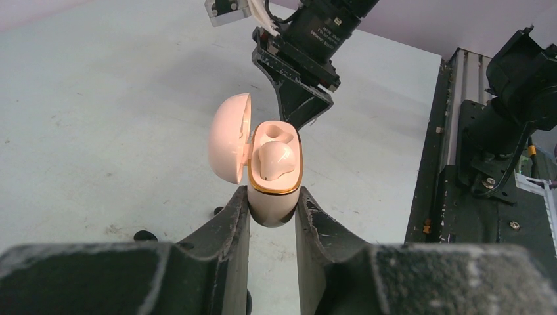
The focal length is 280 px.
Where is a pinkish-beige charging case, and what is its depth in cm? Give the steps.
Location: (269, 154)
Edges: (219, 108), (297, 200)
Apparent size = √((297 - 219)² + (200 - 108)²) = 121 px
Physical size ≈ 4.9 cm
Depth = focal length · physical size / apparent size = 280 · 4.9 / 121 = 11.3 cm
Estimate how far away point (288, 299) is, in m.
0.25
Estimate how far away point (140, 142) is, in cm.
35.0
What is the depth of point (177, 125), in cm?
37.6
